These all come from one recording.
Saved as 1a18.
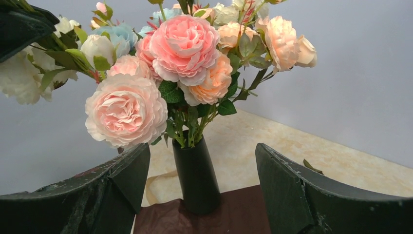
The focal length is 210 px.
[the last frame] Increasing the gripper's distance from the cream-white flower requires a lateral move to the right.
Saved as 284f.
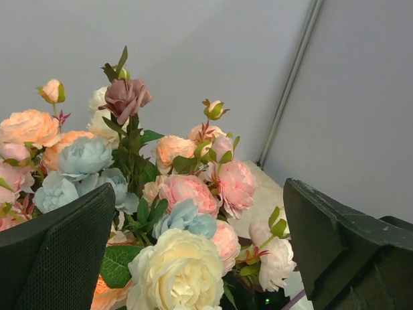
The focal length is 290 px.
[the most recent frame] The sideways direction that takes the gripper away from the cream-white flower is left.
